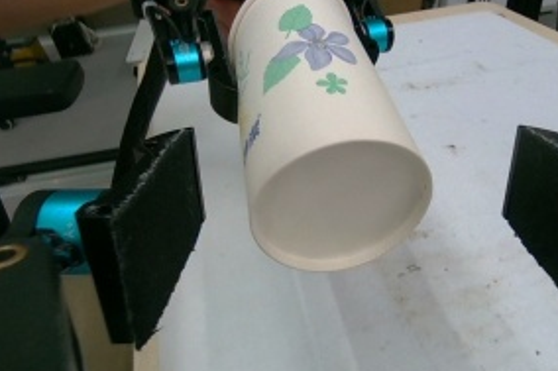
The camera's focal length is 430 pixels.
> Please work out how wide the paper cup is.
47 millimetres
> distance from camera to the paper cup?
115 millimetres
